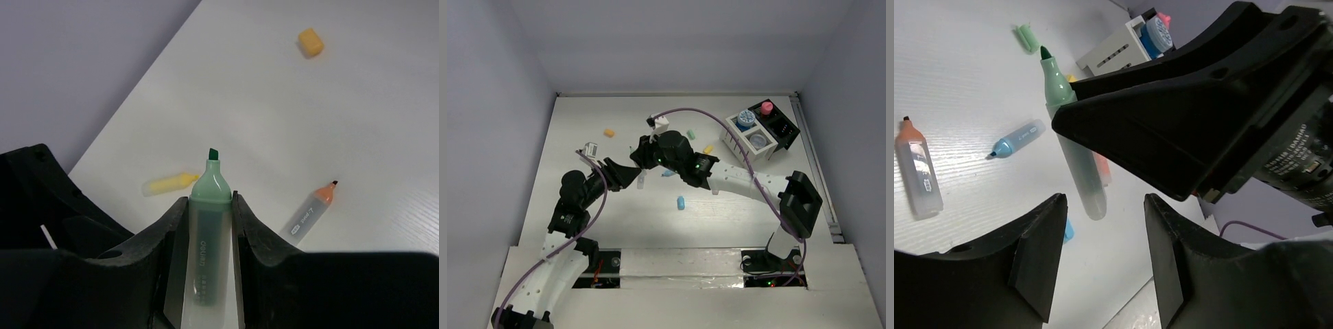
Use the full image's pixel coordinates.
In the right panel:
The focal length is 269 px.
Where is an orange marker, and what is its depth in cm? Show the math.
Pixel: (918, 175)
Edge pixels: (903, 119), (930, 217)
Span in pixels = √((930 − 903)² + (217 − 119)²) = 102 px
Physical span ≈ 10.2 cm
Distance = focal length × physical span / span in pixels = 269 × 10.2 / 102 = 26.9 cm
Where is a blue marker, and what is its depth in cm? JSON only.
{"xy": [1017, 139], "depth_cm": 36.1}
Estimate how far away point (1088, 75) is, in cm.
55.7
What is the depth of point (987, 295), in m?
0.062
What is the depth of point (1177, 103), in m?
0.122
